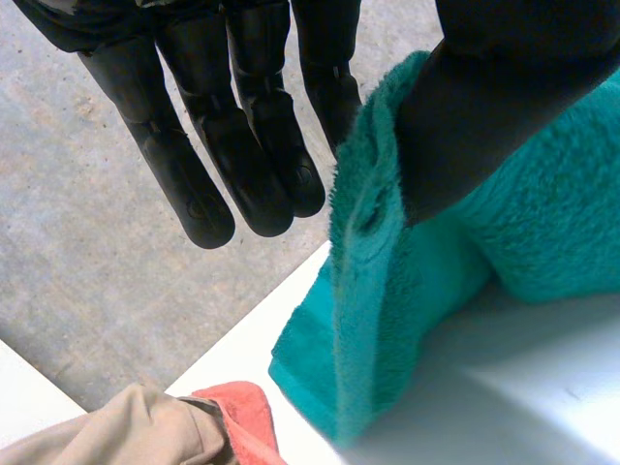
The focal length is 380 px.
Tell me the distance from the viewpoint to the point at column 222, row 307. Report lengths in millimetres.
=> about 644mm
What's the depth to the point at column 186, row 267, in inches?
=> about 24.6in
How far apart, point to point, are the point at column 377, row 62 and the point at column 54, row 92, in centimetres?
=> about 52.7cm
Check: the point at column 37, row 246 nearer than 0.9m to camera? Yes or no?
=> yes
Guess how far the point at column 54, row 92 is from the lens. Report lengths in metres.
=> about 0.563m
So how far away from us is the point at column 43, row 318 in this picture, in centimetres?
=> about 57.7cm
